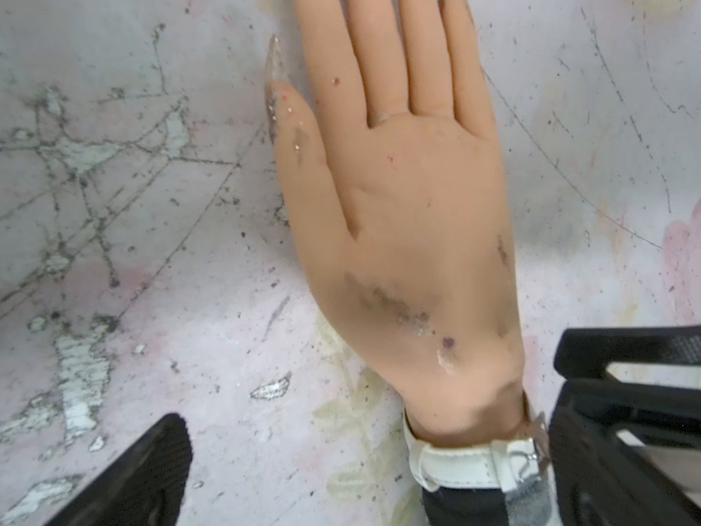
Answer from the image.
What is the remaining forward travel for the fingers to reach the watch seen at (499, 464)?
Answer:
I'd say 2.5 cm.
Shift needed to aim at the watch seen at (499, 464), excluding any forward motion?
Answer:
4.6 cm right and 4.9 cm down to line up with the watch seen at (499, 464).
